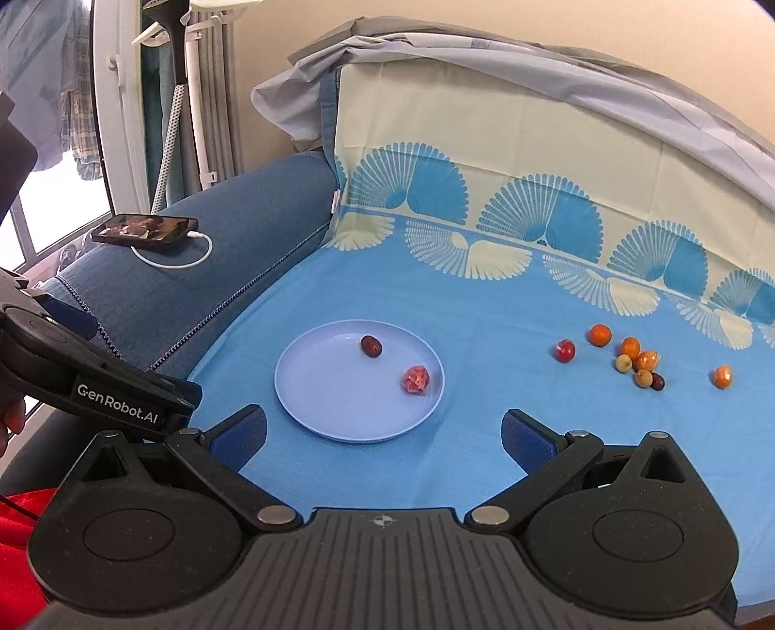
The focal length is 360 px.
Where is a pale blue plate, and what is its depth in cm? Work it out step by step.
Location: (315, 398)
Opposite edges: (274, 381), (444, 381)
Size in the image = 444 - 274 = 170 px
True size ≈ 19.5 cm
Depth = focal length * true size / size in the image = 360 * 19.5 / 170 = 41.3 cm
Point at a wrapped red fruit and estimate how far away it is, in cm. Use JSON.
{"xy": [417, 379], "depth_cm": 40.6}
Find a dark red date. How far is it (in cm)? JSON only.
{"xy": [372, 346], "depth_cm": 46.1}
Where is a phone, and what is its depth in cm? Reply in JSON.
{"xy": [146, 228], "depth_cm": 39.2}
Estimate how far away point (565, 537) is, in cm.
4.7
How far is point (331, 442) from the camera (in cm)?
35.6
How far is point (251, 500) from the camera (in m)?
0.060
